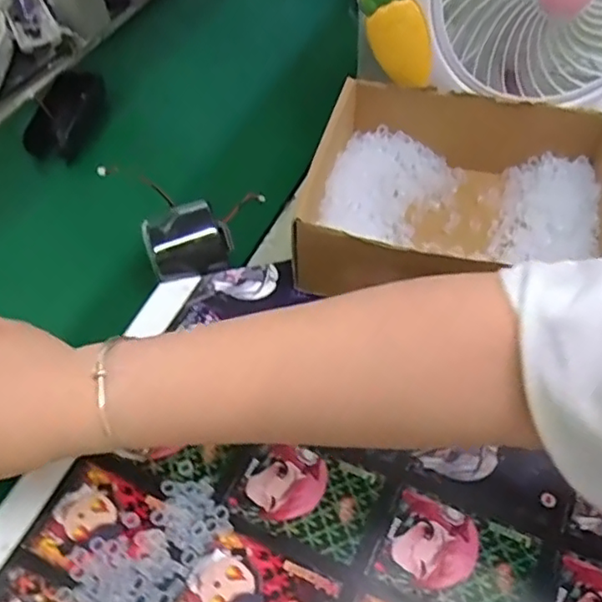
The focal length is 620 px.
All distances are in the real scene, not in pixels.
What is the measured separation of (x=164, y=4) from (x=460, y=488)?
0.69 metres

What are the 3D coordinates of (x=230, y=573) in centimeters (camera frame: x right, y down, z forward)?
(-3.9, 15.0, 33.8)

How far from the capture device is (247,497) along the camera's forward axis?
0.36 metres

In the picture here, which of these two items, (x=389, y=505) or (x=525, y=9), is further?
(x=525, y=9)

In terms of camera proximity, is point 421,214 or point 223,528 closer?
point 223,528

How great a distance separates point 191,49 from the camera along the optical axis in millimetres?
699

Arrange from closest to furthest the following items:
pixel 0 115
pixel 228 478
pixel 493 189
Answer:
1. pixel 228 478
2. pixel 493 189
3. pixel 0 115

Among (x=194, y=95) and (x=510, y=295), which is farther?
(x=194, y=95)

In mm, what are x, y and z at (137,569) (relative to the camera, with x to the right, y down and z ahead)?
(-90, 148, 337)

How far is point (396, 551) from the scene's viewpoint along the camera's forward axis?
33.9 centimetres

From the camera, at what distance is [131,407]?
10.94 inches

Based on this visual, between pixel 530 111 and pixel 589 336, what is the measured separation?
28.8 centimetres

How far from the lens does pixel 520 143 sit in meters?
0.49

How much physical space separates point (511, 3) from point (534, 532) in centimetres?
37.4

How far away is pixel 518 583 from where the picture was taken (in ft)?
1.07

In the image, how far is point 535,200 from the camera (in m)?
0.47

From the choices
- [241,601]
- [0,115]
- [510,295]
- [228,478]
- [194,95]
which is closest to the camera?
[510,295]

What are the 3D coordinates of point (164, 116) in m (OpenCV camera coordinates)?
(-0.147, -0.199, 0.675)

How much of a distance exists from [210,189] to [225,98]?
9.8 centimetres

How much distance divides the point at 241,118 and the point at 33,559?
475 mm

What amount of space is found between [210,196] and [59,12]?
244mm

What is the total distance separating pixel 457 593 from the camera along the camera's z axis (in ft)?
1.06

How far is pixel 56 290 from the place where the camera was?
68.8 centimetres
